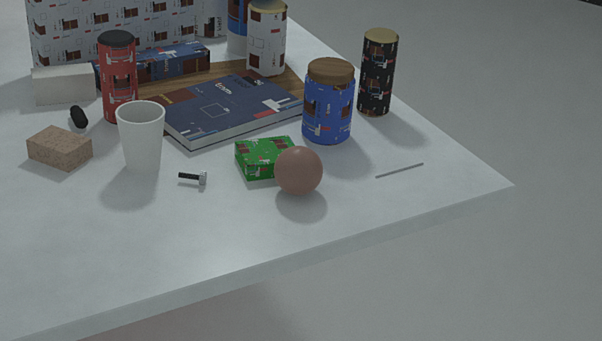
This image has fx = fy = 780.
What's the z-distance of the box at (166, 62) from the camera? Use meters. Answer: ~1.29 metres
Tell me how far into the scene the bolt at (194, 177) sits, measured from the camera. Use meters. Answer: ~1.05 metres
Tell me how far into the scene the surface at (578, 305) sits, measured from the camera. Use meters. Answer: ~2.23 metres
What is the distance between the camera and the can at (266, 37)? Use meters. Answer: ~1.29 metres
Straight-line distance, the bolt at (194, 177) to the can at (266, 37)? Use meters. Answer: ~0.34 metres
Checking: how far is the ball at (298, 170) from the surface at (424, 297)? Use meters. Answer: ~1.32 metres
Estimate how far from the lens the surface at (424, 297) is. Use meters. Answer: ~2.22 metres
